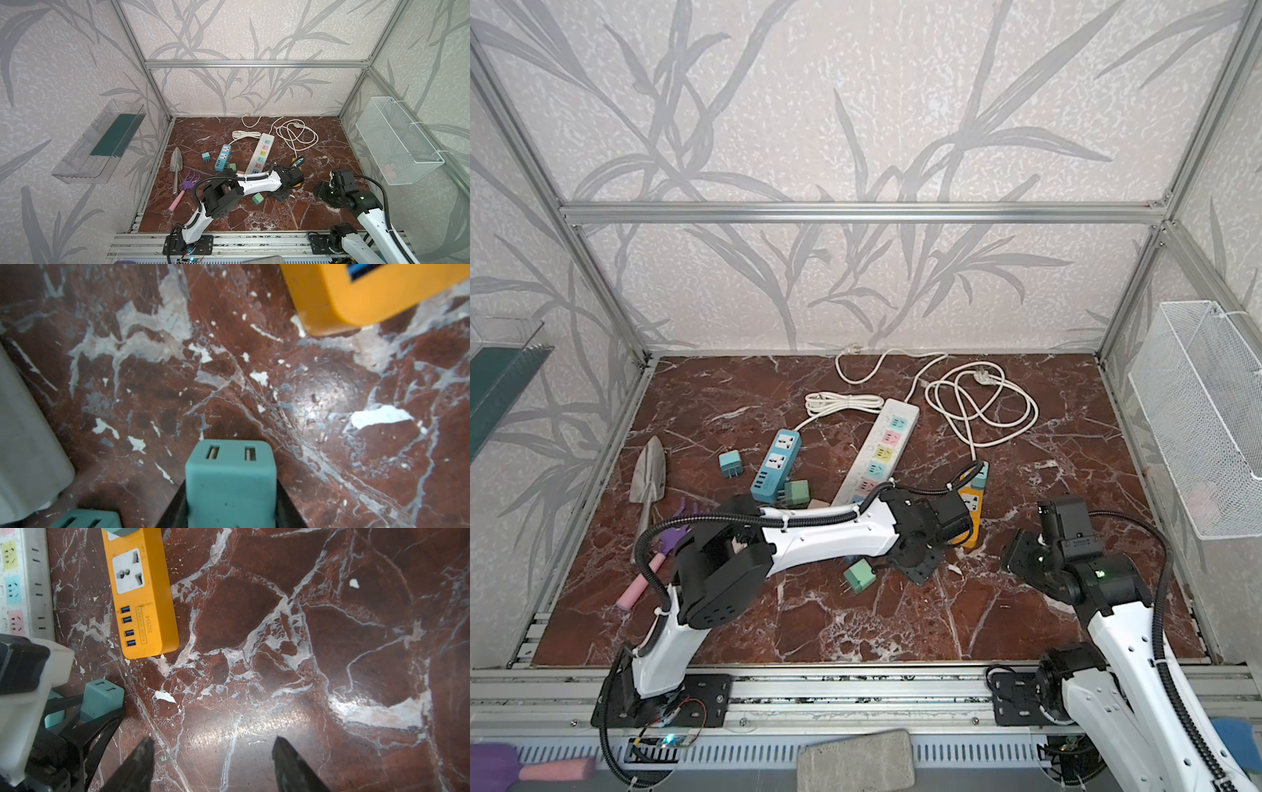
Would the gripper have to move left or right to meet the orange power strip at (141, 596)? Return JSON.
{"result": "left"}
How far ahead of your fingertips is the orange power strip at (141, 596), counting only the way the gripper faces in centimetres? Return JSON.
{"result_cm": 11.7}
